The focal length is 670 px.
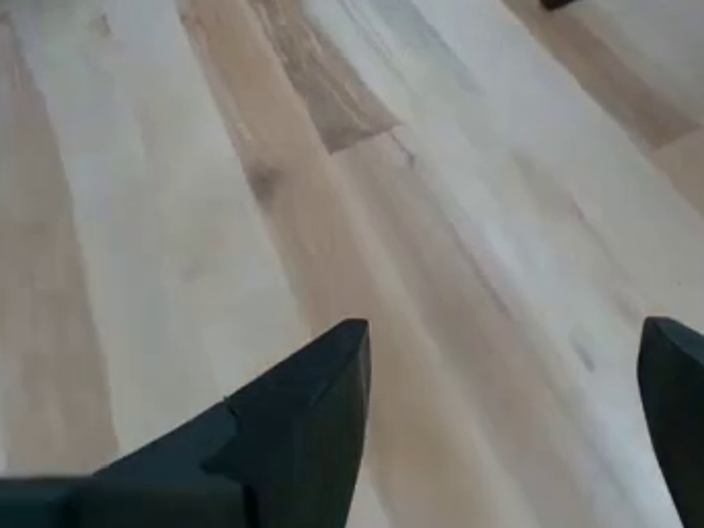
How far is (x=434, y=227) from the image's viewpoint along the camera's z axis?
12.12 inches

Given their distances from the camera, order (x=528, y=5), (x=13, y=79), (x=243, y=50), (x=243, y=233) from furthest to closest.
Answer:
(x=13, y=79), (x=243, y=50), (x=528, y=5), (x=243, y=233)

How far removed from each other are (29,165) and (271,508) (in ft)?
1.260

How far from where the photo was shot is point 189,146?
14.83 inches

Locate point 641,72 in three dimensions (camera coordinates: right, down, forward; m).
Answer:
(0.151, -0.100, 0.325)

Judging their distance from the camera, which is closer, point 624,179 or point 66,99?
point 624,179

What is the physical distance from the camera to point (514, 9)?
0.374m

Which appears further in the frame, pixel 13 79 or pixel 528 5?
pixel 13 79

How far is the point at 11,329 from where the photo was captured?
33.9 centimetres

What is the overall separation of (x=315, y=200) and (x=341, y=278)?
1.94 inches

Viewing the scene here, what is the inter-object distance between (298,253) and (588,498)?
0.165 metres

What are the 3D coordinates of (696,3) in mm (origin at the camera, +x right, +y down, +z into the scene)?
(192, -146, 342)

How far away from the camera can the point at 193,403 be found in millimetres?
293

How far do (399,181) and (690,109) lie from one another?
0.149 meters

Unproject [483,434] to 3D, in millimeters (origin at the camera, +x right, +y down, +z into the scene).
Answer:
(51, 65, 252)

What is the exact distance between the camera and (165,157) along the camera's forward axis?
377 millimetres

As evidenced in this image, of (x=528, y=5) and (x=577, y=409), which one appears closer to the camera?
(x=577, y=409)

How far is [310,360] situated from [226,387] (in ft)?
0.695

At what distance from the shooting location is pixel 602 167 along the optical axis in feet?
0.987

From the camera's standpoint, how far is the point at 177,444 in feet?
0.227

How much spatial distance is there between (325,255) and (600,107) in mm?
156

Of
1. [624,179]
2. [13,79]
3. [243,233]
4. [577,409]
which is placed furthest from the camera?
[13,79]

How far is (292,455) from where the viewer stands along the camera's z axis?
7.0cm
